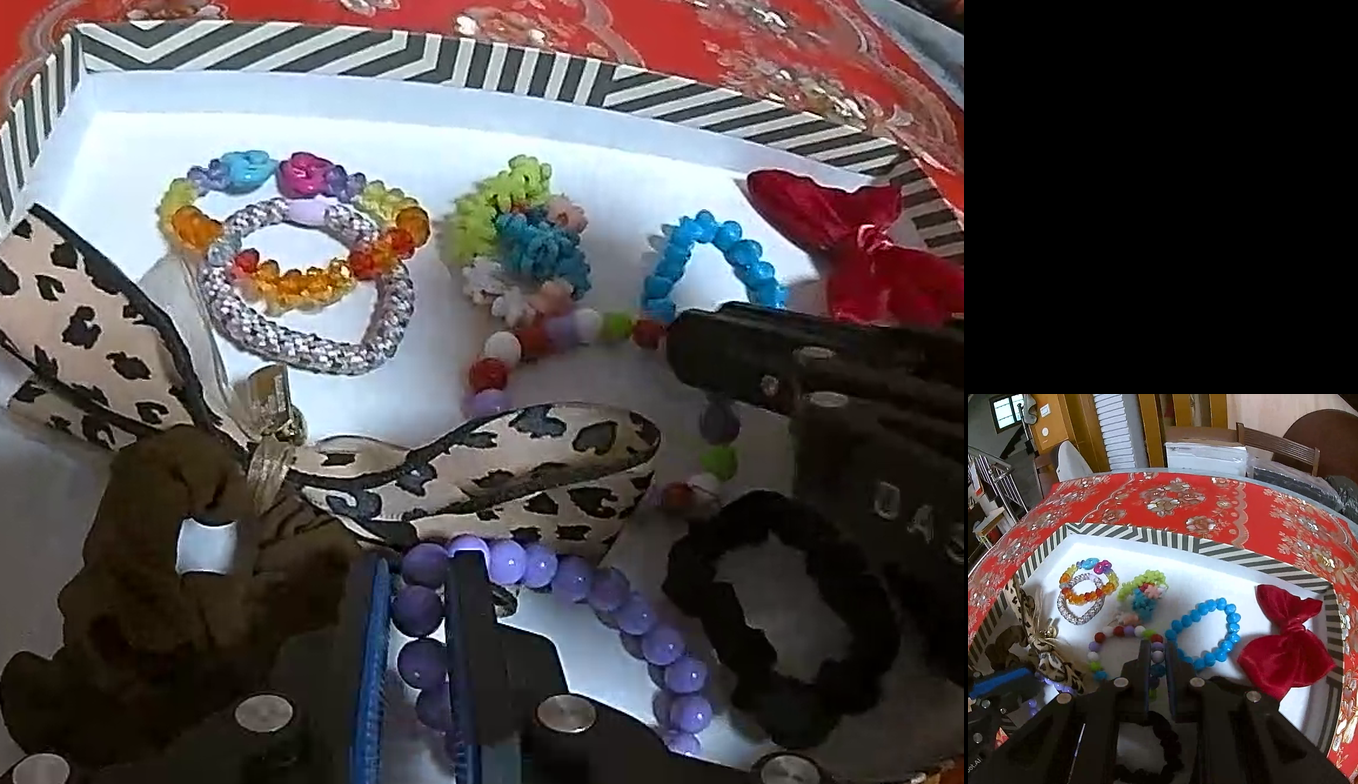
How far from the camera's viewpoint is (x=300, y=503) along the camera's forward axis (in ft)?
0.430

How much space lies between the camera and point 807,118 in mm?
251

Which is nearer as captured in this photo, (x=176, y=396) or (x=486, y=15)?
(x=176, y=396)

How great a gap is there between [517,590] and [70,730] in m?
0.094

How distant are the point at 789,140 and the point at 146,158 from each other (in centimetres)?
23.7

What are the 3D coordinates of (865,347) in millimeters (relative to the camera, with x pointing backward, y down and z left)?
(-147, -10, -87)

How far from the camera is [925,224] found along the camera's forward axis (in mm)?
256

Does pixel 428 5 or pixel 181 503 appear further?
pixel 428 5

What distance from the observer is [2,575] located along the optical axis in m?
0.124

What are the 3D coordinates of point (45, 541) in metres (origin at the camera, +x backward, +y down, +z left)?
(-0.131, 0.032, 0.092)

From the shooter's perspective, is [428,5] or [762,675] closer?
[762,675]

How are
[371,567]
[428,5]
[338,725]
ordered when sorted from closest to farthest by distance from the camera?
[338,725] → [371,567] → [428,5]

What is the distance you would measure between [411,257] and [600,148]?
0.325ft

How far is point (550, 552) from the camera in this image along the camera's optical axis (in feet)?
0.480

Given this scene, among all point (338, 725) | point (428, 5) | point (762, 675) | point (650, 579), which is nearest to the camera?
point (338, 725)

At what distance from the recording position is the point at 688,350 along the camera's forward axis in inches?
6.90

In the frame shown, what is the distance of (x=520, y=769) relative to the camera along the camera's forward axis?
0.244ft

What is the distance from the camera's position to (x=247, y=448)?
132mm

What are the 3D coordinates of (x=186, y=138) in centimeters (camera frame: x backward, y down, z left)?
(-20.7, -8.2, 9.3)

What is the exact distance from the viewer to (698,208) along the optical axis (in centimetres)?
25.0

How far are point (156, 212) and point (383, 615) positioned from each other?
14.0cm

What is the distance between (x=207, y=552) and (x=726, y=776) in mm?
102

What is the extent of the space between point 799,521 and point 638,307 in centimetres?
7.9
